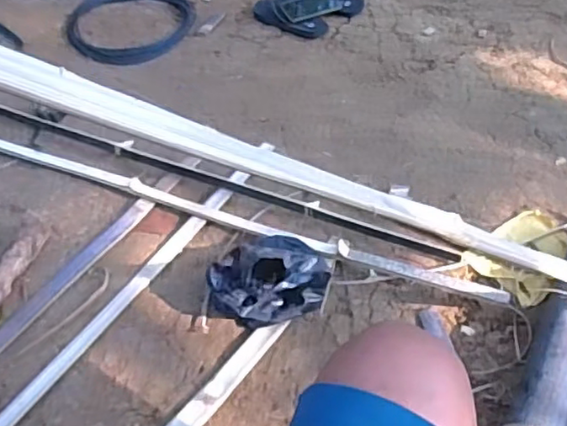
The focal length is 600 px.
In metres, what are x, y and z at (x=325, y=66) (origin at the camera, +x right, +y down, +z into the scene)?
(0.107, -0.375, 1.513)

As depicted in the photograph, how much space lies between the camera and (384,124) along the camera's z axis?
53.88 inches

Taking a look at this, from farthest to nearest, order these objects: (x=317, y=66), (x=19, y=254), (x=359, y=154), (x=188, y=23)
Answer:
(x=188, y=23) → (x=317, y=66) → (x=359, y=154) → (x=19, y=254)

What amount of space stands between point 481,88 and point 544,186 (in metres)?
0.362

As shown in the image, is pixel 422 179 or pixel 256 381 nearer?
pixel 256 381

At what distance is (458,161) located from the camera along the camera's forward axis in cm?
124.8

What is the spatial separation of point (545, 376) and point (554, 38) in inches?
43.91

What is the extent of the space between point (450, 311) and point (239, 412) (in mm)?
373

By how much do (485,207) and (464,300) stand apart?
21.7cm

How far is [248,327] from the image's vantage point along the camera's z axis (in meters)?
1.045

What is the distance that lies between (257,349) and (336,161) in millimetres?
461

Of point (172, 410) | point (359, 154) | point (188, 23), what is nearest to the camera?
point (172, 410)

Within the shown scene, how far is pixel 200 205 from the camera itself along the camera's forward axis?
4.108 ft

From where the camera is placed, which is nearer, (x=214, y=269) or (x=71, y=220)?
(x=214, y=269)

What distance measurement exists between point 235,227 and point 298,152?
0.235m

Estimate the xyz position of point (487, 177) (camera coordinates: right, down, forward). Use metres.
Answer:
(0.429, -0.073, 1.214)

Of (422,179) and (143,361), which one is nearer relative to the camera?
(143,361)

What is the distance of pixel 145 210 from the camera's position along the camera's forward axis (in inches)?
49.26

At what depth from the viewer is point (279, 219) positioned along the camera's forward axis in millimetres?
1207

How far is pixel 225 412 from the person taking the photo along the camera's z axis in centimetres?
96.7

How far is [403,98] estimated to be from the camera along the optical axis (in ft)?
4.677

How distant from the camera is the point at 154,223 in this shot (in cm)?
123.1

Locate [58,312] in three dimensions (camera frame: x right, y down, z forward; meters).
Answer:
(-0.365, 0.160, 1.117)
